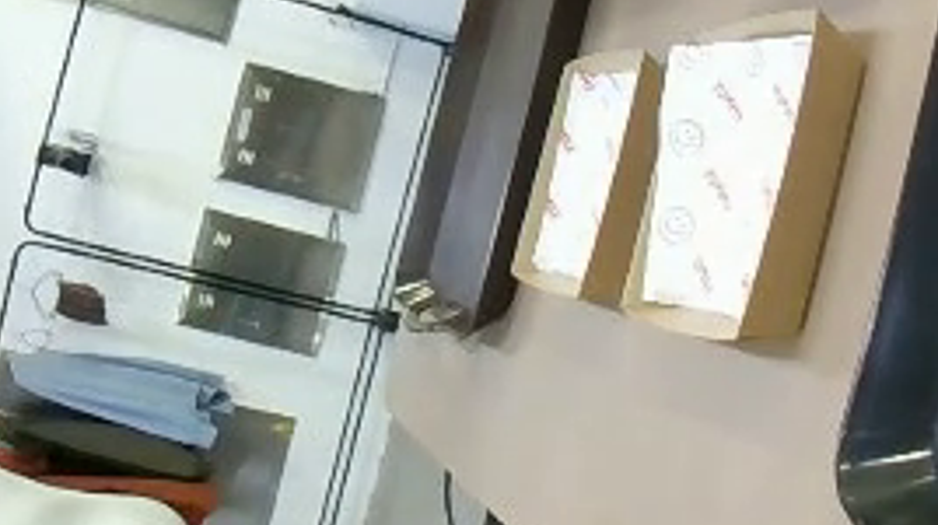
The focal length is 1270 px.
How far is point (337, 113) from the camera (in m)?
4.218
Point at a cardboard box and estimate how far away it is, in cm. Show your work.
Location: (575, 253)
Edges: (563, 296), (624, 55)
Apparent size = √((624 - 563)² + (296 - 55)²) = 249 px
True size ≈ 14.5 cm
Depth = focal length × true size / apparent size = 1270 × 14.5 / 249 = 74.0 cm
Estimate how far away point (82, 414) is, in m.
3.909
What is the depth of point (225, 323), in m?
4.171
